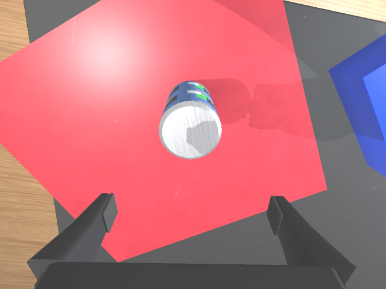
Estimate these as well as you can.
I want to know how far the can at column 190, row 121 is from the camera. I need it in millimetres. 214 mm.
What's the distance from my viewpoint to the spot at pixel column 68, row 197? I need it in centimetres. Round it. 41 cm.
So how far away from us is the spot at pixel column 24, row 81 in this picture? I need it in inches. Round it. 12 in.
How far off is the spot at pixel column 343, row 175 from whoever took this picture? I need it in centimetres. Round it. 40 cm.
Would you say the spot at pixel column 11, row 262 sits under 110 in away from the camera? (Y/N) Y.
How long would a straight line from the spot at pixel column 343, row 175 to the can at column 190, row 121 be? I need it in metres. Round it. 0.35 m.
